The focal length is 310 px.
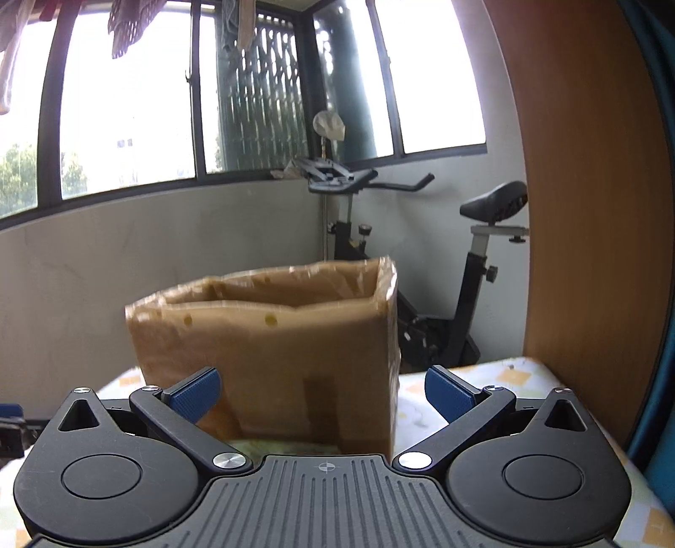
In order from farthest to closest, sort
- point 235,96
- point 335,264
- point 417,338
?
point 235,96
point 417,338
point 335,264

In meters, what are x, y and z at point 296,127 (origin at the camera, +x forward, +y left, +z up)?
(1.723, 0.181, 1.024)

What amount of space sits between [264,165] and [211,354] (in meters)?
1.541

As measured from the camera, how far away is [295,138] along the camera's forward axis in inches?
67.79

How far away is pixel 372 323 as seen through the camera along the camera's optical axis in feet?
0.805

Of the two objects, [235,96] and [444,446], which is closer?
[444,446]

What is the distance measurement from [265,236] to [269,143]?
61.8 centimetres

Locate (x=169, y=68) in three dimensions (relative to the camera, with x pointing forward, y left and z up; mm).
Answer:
(1093, 760, 1098)

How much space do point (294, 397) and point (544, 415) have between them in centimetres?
23.5

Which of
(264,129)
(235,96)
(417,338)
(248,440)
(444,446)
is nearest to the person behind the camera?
(444,446)

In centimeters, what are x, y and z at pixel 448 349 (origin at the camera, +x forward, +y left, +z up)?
(103.0, -42.2, -18.5)

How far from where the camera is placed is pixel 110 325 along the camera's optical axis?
1.005 m

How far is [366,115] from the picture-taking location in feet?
4.925

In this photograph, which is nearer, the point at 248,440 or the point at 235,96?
the point at 248,440

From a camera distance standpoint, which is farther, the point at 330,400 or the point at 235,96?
the point at 235,96

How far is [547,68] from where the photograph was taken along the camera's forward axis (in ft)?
1.122

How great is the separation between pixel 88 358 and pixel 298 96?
183.0 centimetres

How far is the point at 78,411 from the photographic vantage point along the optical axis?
0.217 ft

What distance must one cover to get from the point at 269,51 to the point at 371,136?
90.8 cm

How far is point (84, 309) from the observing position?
3.040 ft

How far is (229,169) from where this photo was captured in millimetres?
1467

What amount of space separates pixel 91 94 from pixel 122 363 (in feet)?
3.908

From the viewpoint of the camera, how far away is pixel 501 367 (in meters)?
0.505
